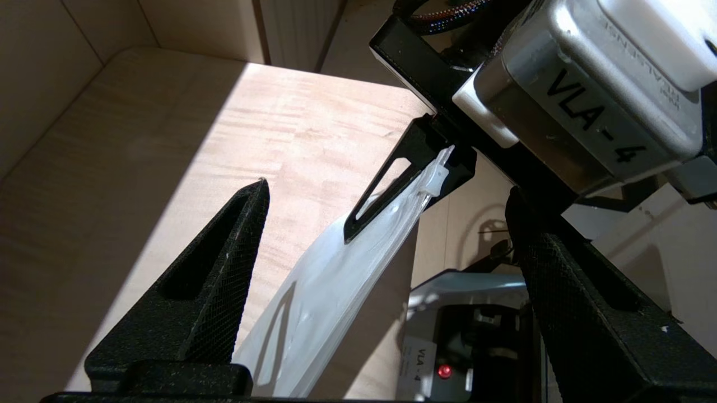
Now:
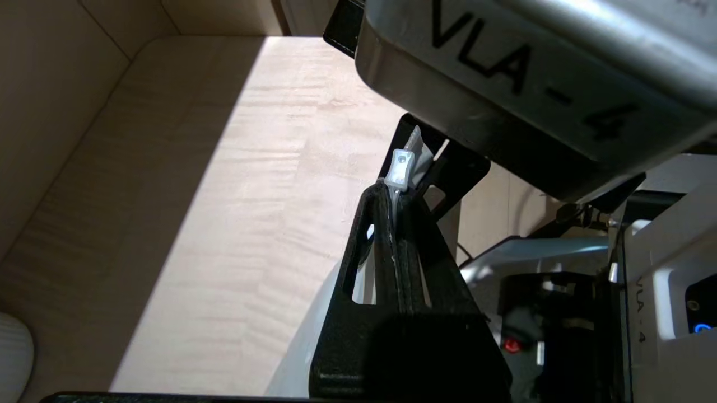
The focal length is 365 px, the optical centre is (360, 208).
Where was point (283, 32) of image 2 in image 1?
[265, 61]
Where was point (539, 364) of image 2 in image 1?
[467, 389]
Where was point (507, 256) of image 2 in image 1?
[445, 287]
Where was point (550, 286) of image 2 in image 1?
[479, 317]
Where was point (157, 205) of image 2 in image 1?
[125, 212]
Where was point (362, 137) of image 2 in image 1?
[335, 166]
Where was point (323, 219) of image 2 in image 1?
[296, 238]
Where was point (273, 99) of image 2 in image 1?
[252, 122]
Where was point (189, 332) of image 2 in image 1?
hidden
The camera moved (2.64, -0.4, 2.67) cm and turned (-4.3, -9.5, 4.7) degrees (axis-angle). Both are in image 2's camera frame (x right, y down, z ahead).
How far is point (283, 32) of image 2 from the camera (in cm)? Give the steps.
Match in image 1: (265, 61)
Lens distortion: small
Without the rotation = (265, 61) rotated by (4.3, 9.5, -4.7) degrees = (313, 39)
Parallax in x = 313 - 283 = 30 px
Pixels from centre = 313 - 360 = -47 px
Depth = (focal length * move right - pixels from centre * move ahead) / parallax = (365 * 2.64 - (-47) * 2.67) / 30 = (963.6 - (-125.49)) / 30 = 1089.09 / 30 = 36.3 cm
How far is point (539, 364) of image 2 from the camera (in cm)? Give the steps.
Match in image 1: (467, 389)
Lens distortion: small
Without the rotation = (467, 389) rotated by (4.3, 9.5, -4.7) degrees = (546, 355)
Parallax in y = 355 - 364 = -9 px, too small to triangulate
Depth ~ 66.4 cm
